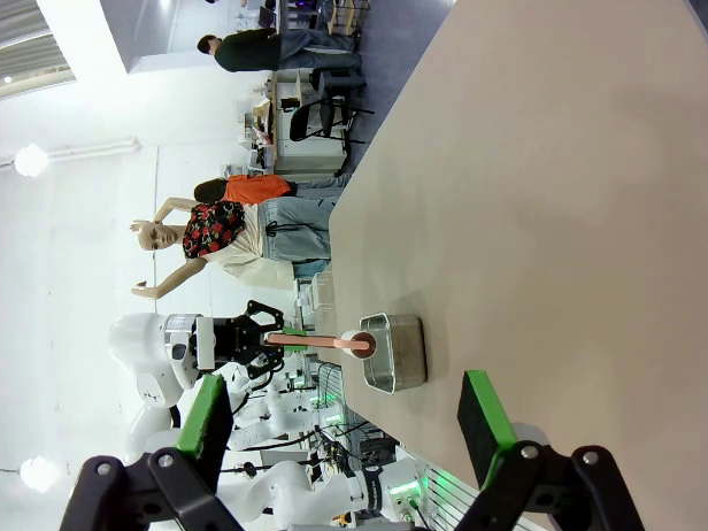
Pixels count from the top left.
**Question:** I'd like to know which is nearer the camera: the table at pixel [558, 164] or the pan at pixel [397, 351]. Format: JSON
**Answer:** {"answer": "table"}

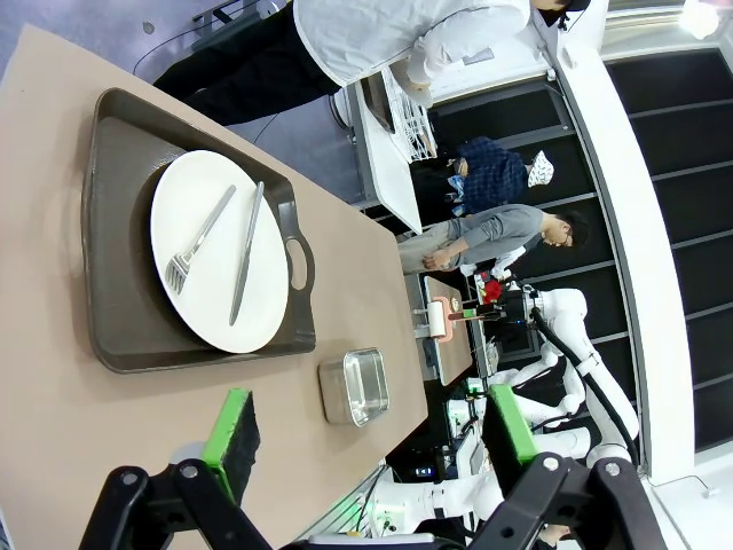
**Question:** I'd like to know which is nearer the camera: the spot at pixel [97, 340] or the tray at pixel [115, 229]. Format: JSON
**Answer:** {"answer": "spot at pixel [97, 340]"}

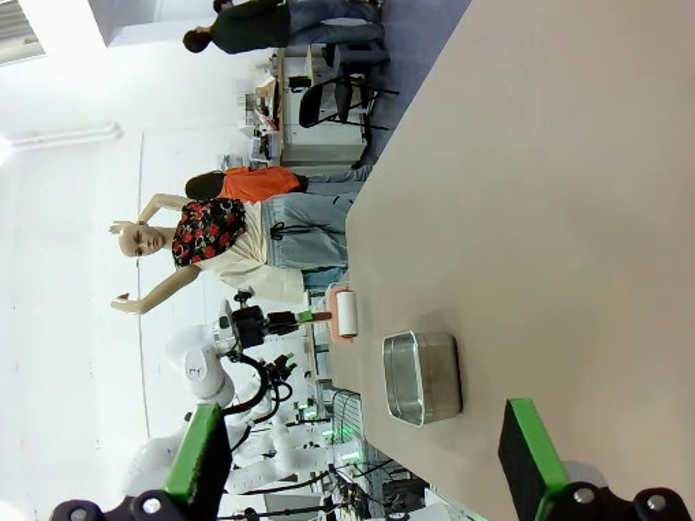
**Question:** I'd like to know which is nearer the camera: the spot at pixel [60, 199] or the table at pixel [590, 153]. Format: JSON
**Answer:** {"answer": "table at pixel [590, 153]"}

